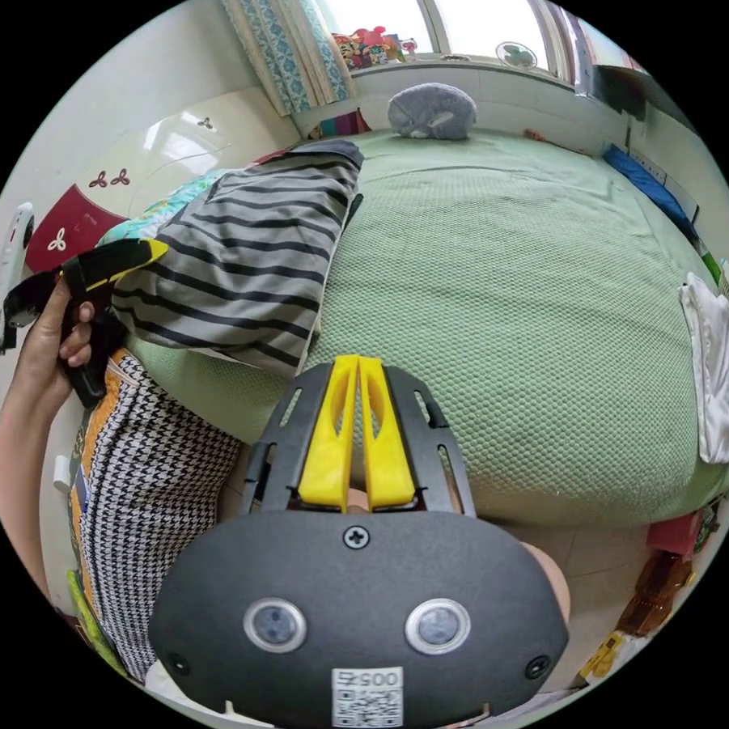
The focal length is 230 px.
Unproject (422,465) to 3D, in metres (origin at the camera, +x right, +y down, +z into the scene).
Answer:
(0.019, 0.032, 0.067)

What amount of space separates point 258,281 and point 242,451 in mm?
642

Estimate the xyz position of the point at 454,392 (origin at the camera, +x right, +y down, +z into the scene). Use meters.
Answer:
(0.088, 0.027, 0.208)

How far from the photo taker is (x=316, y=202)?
0.26 metres

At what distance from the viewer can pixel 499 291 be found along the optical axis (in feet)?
0.79

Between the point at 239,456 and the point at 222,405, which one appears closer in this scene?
the point at 222,405

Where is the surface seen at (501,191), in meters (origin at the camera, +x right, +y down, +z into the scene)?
(0.278, -0.354, 0.329)

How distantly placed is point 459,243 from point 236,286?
1.005 feet

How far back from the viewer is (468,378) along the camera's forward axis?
0.690 feet

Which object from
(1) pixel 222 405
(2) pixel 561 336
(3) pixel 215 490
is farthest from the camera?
(3) pixel 215 490

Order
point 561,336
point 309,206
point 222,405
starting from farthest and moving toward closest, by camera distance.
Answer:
1. point 222,405
2. point 309,206
3. point 561,336

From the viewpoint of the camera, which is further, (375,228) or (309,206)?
(375,228)

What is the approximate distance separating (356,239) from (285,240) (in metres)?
0.14

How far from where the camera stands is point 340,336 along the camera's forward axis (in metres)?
0.27

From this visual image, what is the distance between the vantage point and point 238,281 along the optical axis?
0.23 meters

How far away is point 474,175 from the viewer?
0.39 m

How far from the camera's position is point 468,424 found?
193 millimetres

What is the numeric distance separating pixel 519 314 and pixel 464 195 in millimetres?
295

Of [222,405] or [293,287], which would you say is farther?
[222,405]

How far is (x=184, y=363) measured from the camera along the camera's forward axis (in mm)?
330

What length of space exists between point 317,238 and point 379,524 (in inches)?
11.56

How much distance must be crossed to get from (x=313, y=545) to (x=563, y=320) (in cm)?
30.0

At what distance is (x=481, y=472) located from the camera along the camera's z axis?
180 millimetres
